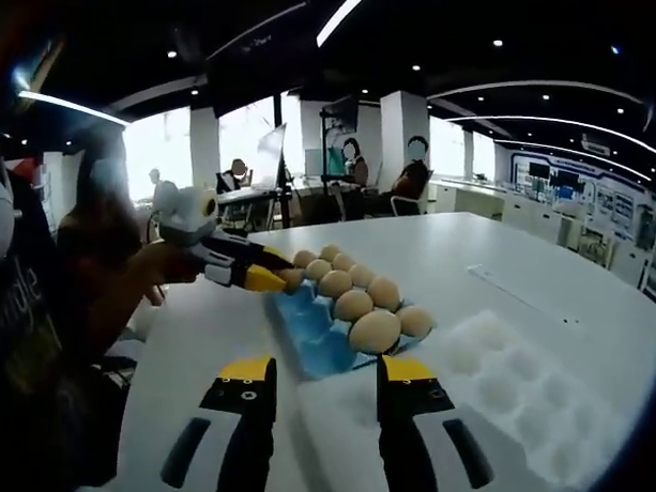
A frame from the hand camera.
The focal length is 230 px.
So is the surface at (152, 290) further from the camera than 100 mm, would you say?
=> yes
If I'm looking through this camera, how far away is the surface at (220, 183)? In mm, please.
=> It's about 2266 mm away.
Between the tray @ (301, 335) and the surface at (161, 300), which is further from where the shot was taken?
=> The surface at (161, 300) sits farther back.
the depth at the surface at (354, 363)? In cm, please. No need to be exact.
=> The surface at (354, 363) sits about 18 cm away.
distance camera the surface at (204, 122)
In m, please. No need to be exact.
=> Roughly 3.72 m.
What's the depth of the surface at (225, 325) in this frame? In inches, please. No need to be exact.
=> About 11 in.
